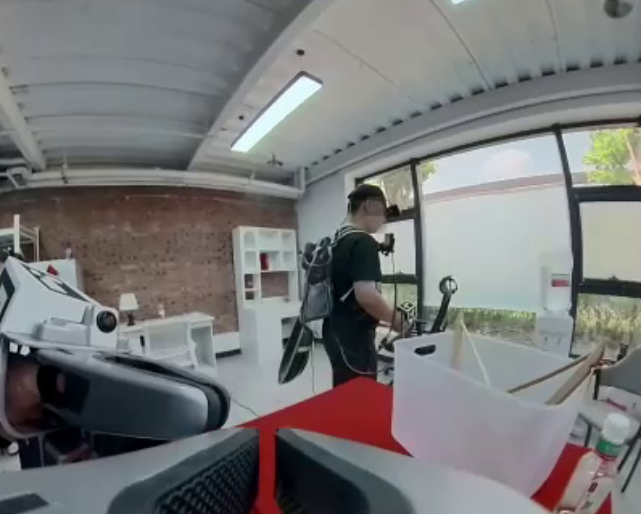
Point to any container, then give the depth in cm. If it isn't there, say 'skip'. (x=474, y=414), 31 centimetres
